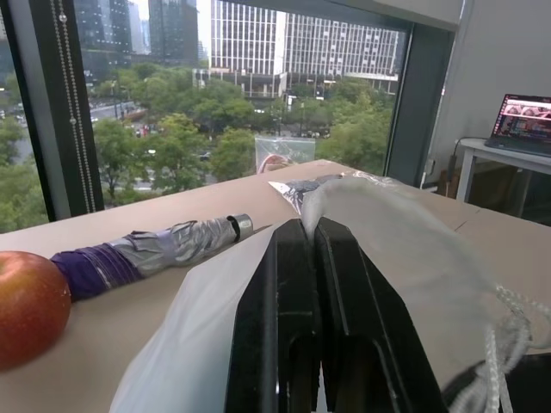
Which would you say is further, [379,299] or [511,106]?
[511,106]

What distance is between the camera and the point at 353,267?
0.07 metres

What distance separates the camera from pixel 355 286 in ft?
0.22

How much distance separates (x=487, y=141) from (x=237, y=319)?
4.488ft

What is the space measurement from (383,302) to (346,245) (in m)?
0.02

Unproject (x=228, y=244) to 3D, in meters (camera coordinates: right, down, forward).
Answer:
(-0.056, 0.042, 0.417)

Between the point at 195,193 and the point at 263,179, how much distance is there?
0.14m

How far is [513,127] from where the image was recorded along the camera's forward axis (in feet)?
3.90

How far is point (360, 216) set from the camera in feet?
0.36

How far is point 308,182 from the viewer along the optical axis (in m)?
0.58

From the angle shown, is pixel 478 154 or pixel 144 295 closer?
pixel 144 295

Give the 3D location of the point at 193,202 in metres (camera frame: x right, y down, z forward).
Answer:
(-0.124, -0.012, 0.522)

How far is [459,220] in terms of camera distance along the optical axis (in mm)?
549

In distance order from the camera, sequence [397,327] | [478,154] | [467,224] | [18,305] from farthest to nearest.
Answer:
[478,154] → [467,224] → [18,305] → [397,327]

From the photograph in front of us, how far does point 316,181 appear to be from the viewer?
585mm

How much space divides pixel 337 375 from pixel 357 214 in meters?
0.06

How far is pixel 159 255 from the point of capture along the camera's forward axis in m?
0.35

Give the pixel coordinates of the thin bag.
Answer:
(397, 232)
